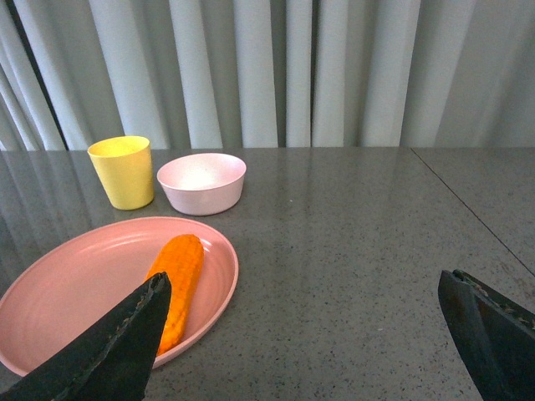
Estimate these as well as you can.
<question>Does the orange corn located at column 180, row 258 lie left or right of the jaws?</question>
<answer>Should be left.</answer>
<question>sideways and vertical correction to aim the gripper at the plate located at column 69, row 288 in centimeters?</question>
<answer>Shift 19.8 cm left and 15.8 cm down.</answer>
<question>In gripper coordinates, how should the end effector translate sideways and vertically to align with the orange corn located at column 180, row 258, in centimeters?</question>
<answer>Move 8.8 cm left and 12.5 cm down.</answer>
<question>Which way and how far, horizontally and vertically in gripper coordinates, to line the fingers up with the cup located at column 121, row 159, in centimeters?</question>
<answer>Go 18.7 cm left and 8.5 cm down.</answer>
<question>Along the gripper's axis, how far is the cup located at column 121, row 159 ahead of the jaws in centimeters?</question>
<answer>Still 30.1 cm.</answer>
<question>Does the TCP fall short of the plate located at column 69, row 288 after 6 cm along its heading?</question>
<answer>Yes</answer>
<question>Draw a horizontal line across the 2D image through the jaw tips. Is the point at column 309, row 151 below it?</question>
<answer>No.</answer>
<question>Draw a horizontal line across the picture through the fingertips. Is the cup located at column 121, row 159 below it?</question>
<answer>No.</answer>
